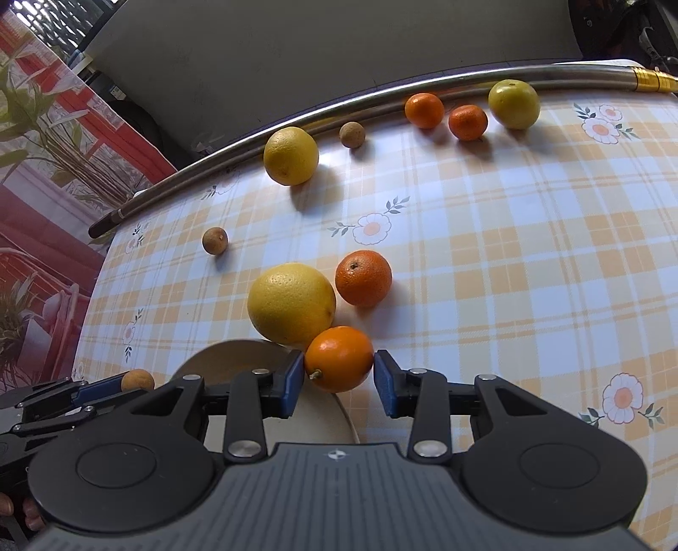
How much distance separates the camera from the spot at 418,433? 6.3 centimetres
In this picture, how far from the camera is the spot at 563,161? 19.6 centimetres
distance camera the spot at 407,76 113.4 centimetres
Along the viewing direction, how far away is the spot at 215,236? 29.8 centimetres
Order the spot at 336,414 and the spot at 292,236 by distance to the camera: which is closest? the spot at 336,414
